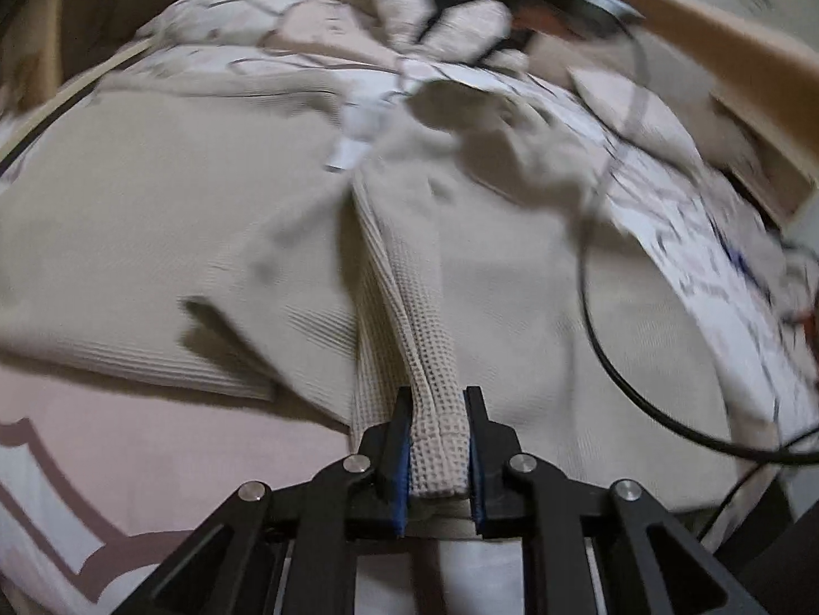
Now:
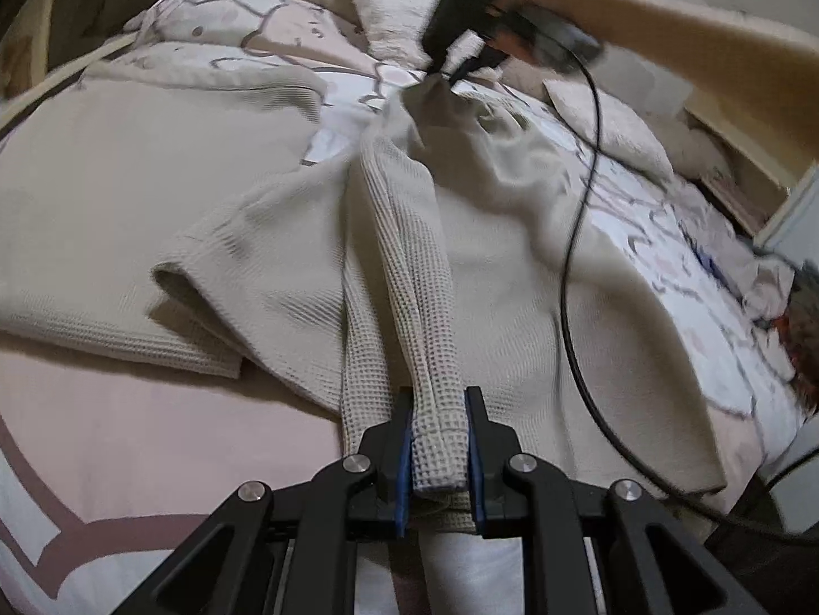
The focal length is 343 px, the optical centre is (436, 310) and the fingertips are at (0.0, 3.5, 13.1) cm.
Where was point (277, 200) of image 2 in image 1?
[300, 219]
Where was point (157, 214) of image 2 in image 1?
[182, 235]
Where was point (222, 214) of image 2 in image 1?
[246, 240]
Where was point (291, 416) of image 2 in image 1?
[319, 434]
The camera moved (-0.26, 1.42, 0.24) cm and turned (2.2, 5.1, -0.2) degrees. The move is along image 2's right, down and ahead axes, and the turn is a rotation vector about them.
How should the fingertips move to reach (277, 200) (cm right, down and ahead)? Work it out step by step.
Match in image 1: (300, 219)
Lens distortion: too large to triangulate
Depth: about 14.5 cm
Right of the camera: about -7.6 cm
Down from the camera: about -5.2 cm
From the fingertips = (right, down, depth) - fingertips = (-7.6, -5.2, 14.5) - (0.0, 3.5, 13.1) = (-7.6, -8.7, 1.4) cm
Between the fingers? no
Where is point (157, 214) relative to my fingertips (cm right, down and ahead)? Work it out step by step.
Match in image 1: (182, 235)
Lens distortion: too large to triangulate
Depth: about 12.6 cm
Right of the camera: about -14.2 cm
Down from the camera: about -4.9 cm
From the fingertips = (right, down, depth) - fingertips = (-14.2, -4.9, 12.6) - (0.0, 3.5, 13.1) = (-14.2, -8.4, -0.5) cm
Between the fingers? no
